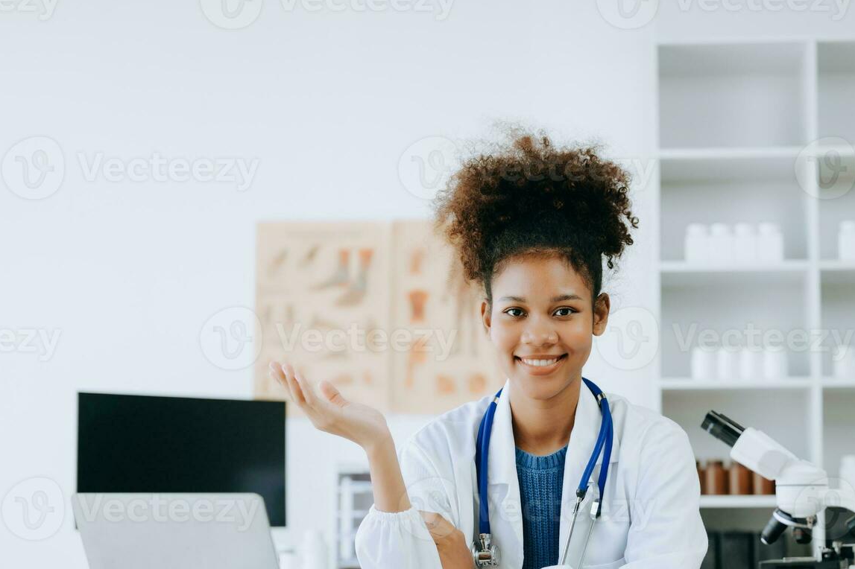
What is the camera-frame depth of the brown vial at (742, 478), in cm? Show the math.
Opposite edges: (736, 462), (736, 495)
Physical size across the line of sight ≈ 10.1 cm
Size in pixels = 495 - 462 = 33 px
Focal length ≈ 1000 px
Distance from the camera = focal length * physical size / size in pixels = 1000 * 10.1 / 33 = 306.1 cm
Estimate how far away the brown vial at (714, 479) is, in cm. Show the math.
Opposite edges: (714, 459), (714, 495)
Physical size across the line of sight ≈ 10.9 cm
Size in pixels = 495 - 459 = 36 px
Distance from the camera = focal length * physical size / size in pixels = 1000 * 10.9 / 36 = 302.8 cm
